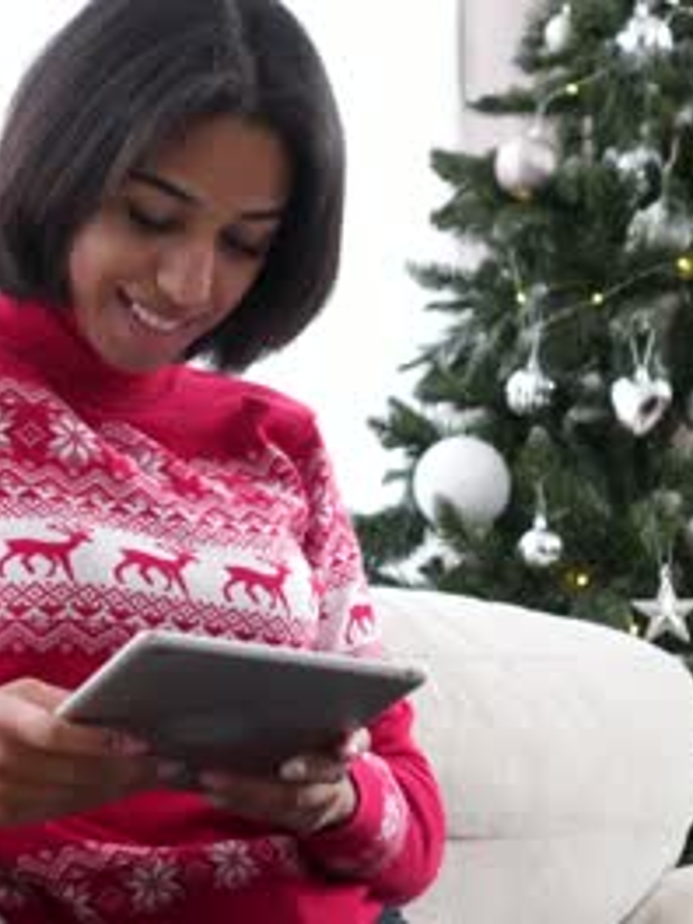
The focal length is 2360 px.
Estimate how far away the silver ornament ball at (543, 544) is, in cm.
271.1
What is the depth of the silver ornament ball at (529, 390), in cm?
278.9
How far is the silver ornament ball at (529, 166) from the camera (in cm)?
282.8
